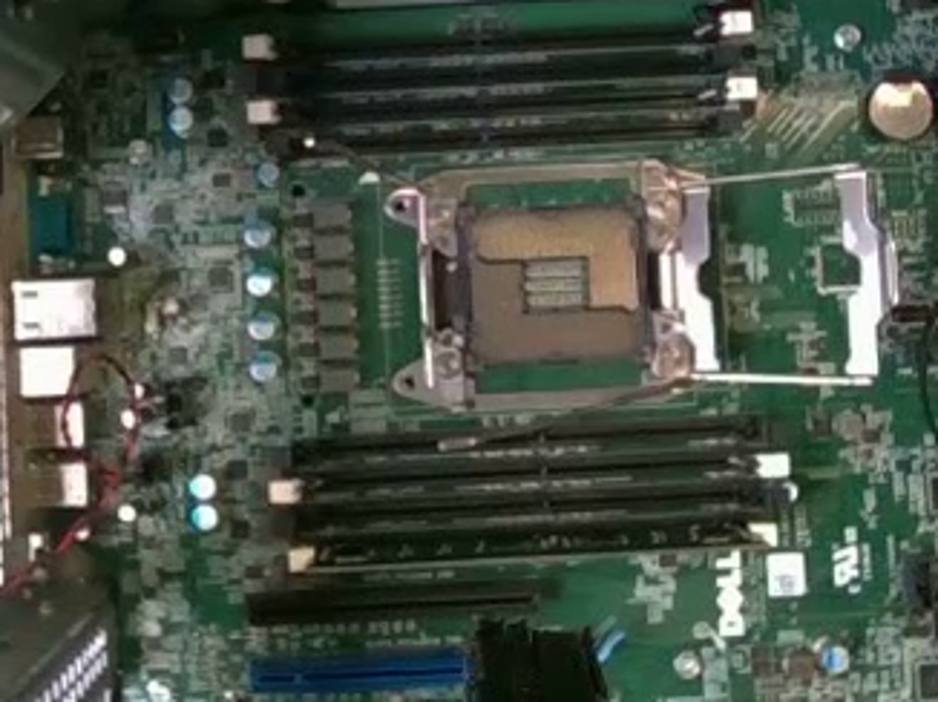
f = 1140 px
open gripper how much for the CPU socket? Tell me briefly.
Maybe 8.6 cm.
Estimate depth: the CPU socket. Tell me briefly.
Maybe 35.6 cm.
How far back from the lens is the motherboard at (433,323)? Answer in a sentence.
It's roughly 35.5 cm from the lens.
